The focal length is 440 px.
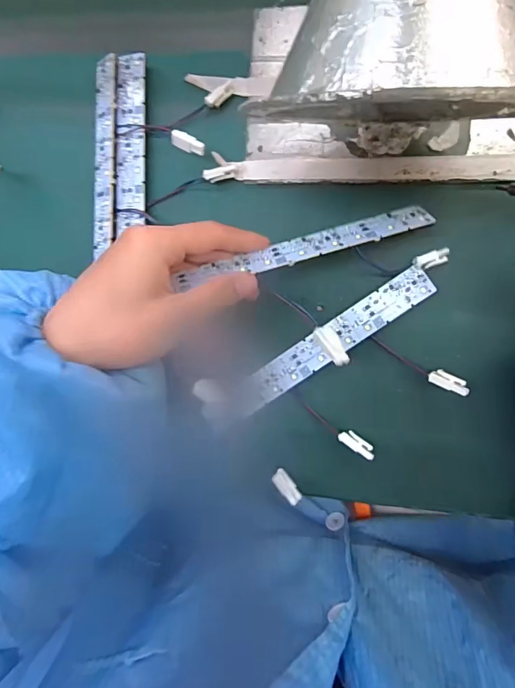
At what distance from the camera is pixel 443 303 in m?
0.33

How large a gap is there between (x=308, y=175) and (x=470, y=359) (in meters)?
0.18

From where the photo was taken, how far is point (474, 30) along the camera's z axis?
0.560 feet

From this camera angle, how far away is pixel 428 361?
331 millimetres

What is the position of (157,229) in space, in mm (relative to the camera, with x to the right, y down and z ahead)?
(-58, -69, 252)

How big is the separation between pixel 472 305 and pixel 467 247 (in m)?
0.04

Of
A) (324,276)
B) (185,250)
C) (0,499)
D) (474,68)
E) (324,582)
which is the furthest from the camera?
(324,582)

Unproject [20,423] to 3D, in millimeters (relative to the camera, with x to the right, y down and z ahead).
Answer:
(-139, 42, 275)

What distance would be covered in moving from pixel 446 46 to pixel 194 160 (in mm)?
215

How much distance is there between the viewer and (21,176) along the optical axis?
37.6cm

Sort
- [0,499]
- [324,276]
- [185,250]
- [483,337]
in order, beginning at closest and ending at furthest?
[185,250], [0,499], [483,337], [324,276]

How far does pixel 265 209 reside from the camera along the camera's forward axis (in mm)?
341

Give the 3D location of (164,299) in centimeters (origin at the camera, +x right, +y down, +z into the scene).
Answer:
(-5.4, -2.9, 25.7)

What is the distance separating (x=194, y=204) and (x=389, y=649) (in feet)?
1.19

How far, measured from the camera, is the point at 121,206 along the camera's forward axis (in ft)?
1.14

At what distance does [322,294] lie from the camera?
1.135ft

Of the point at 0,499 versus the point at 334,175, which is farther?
the point at 334,175

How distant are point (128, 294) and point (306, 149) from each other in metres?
0.18

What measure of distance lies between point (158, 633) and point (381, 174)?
37.5 cm

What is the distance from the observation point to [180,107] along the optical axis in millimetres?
338

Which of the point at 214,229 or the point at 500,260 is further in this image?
the point at 500,260

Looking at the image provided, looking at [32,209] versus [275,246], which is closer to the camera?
[275,246]

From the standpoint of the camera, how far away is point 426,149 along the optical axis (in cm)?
31.2
